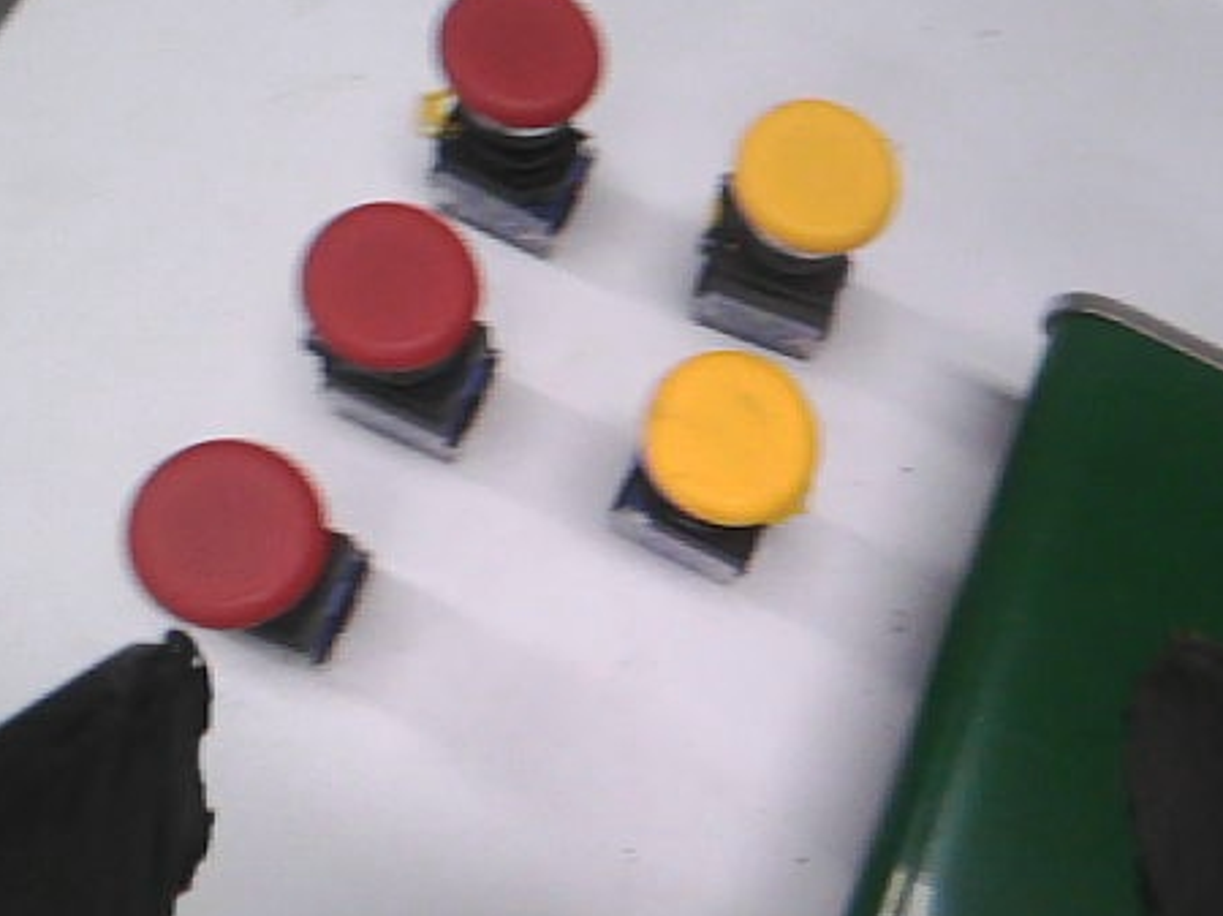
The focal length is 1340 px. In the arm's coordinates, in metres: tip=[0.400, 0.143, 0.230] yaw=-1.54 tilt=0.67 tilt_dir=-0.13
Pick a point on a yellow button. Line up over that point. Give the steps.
Yellow button: pixel (729, 433)
Where the gripper would land: (532, 832)
Offset right in the image ≈ 0.033 m
Offset up in the image ≈ 0.082 m
Image right, in the arm's axes = (cos(yaw), sin(yaw)) = (cos(-1.54), sin(-1.54)) = (0.031, -1.000)
Image up, in the arm's axes = (-sin(yaw), cos(yaw)) = (1.000, 0.031)
Move = offset right × image right + offset up × image up = 0.033 × (0.031, -1.000) + 0.082 × (1.000, 0.031) = (0.083, -0.030) m
New position = tip + move = (0.400, 0.143) + (0.083, -0.030) = (0.483, 0.113) m
Length of the move = √(0.083² + (-0.030)²) = 0.088 m
Lined up to begin with (within 0.02 m)? 0.088 ≥ 0.02, so no
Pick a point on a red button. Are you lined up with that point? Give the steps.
Red button: pixel (520, 44)
Where the gripper would land: (532, 832)
Offset right in the image ≈ -0.017 m
Offset up in the image ≈ 0.171 m
Image right, in the arm's axes = (cos(yaw), sin(yaw)) = (cos(-1.54), sin(-1.54)) = (0.031, -1.000)
Image up, in the arm's axes = (-sin(yaw), cos(yaw)) = (1.000, 0.031)
Move = offset right × image right + offset up × image up = -0.017 × (0.031, -1.000) + 0.171 × (1.000, 0.031) = (0.170, 0.022) m
New position = tip + move = (0.400, 0.143) + (0.170, 0.022) = (0.570, 0.165) m
Length of the move = √(0.170² + 0.022²) = 0.171 m
Lined up (within 0.02 m)? 0.171 ≥ 0.02, so no
